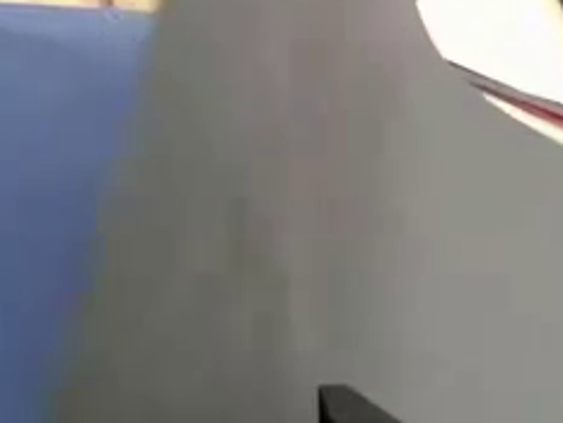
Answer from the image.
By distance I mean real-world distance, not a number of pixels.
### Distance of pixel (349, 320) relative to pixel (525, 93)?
7.3 inches.

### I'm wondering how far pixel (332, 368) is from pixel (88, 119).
3.2 inches.

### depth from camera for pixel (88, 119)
7.3 inches.

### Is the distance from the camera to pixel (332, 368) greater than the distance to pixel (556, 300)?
Nope.

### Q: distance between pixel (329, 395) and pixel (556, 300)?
7.2 inches.

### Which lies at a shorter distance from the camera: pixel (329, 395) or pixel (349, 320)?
Pixel (329, 395).

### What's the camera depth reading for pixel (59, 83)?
7.3 inches.

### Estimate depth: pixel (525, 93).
13.2 inches.

